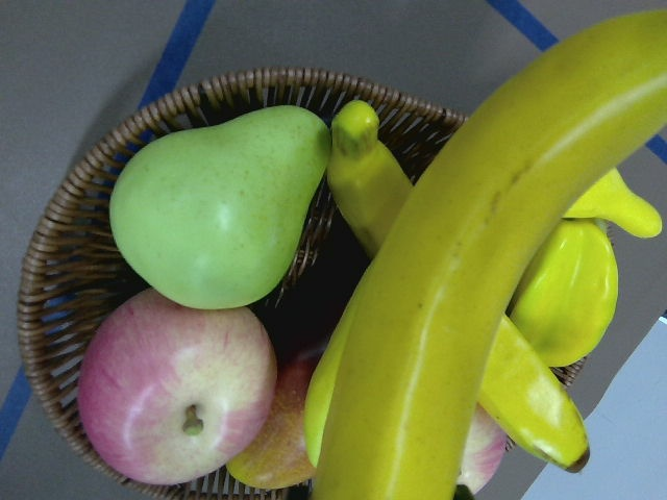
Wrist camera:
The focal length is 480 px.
Q1. I want to know how far the green pear at (219, 203) is from the banana at (469, 282). Measure in mm. Just the number.
A1. 97

Q2. Estimate how far from the lens the green pear at (219, 203) is. Measure in mm. Just the number.
A2. 167

Q3. between the banana at (469, 282) and the basket at (63, 270) which is further from camera
A3. basket

Q4. I'd like to know the distance between the point at (170, 372) and the basket at (63, 270). Measure in mm. Just the number.
A4. 68

Q5. Report the depth value at the point at (422, 250). Measure in mm. Just the number.
A5. 104

